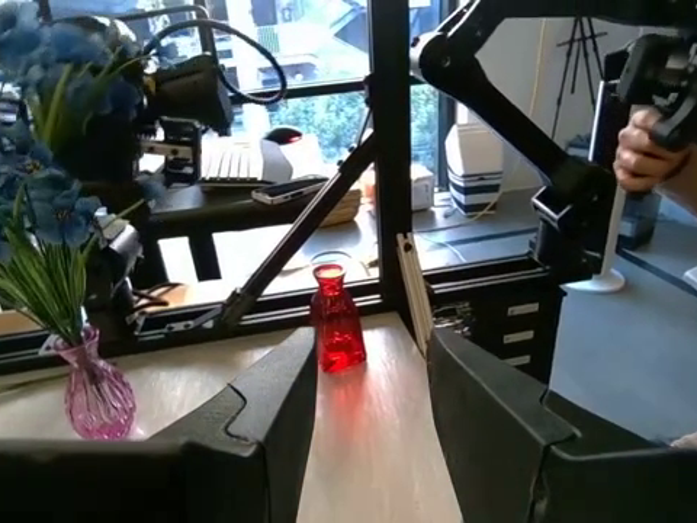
Q: How far does the purple vase at (98, 403) lie from the point of view of this shot?
A: 0.42 m.
Q: Figure out the depth difference between the spot at pixel (559, 118) and the closer spot at pixel (614, 278)
A: 0.64 m.
Q: For the spot at pixel (513, 60) and the spot at pixel (73, 116), whose distance to the camera is larger?
A: The spot at pixel (513, 60).
